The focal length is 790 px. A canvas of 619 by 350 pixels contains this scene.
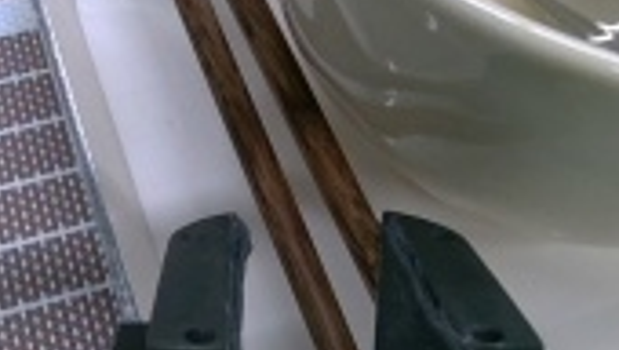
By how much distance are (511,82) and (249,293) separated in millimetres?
64

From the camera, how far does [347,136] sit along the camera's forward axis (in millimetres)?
155

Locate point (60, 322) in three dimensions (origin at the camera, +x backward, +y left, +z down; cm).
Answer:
(-12.9, 4.2, 2.5)

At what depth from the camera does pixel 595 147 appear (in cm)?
9.4

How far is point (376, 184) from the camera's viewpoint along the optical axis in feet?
0.489

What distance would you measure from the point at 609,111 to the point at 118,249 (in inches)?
2.96

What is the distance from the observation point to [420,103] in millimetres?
103

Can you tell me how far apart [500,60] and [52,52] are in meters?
0.085

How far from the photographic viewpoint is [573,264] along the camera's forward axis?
0.145 meters

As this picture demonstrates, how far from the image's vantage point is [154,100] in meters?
0.156

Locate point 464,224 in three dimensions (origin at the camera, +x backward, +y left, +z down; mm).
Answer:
(-148, -28, 9)

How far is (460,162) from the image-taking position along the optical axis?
111 mm

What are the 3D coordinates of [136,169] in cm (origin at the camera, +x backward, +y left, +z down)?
(-14.7, 3.3, -0.1)

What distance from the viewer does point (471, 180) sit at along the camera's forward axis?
11.5 centimetres

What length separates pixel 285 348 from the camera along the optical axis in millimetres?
130
